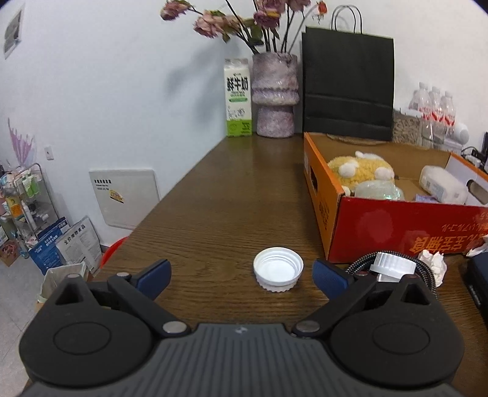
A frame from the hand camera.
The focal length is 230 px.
the white bottle cap at [278, 266] grasp width: 4.0 cm
the purple vase depth value: 52.9 cm
distance from camera to the white bottle cap at [278, 266]: 18.3 cm
depth reading for the black paper bag: 48.0 cm
